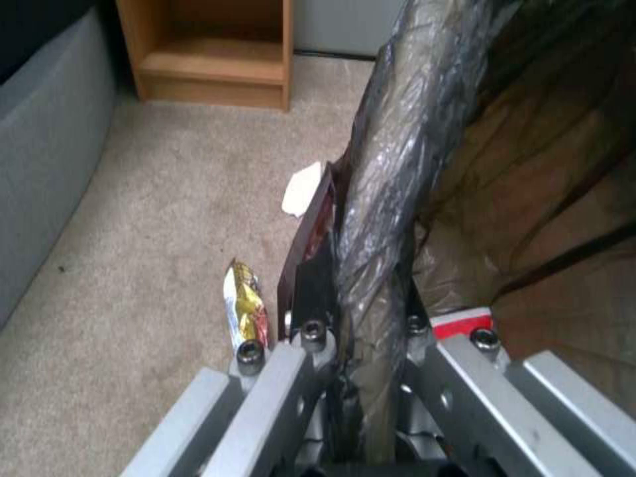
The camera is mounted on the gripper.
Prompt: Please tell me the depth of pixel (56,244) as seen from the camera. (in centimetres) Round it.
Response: The camera is 50 centimetres from pixel (56,244).

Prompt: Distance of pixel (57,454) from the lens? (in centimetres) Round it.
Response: Estimated at 35 centimetres.

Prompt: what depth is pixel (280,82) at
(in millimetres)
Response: The camera is 783 millimetres from pixel (280,82).

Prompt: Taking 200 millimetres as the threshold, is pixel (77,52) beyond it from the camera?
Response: yes

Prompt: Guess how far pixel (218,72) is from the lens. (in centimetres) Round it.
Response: Looks like 78 centimetres.

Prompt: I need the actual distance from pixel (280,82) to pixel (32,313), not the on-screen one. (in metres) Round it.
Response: My estimate is 0.58 metres.

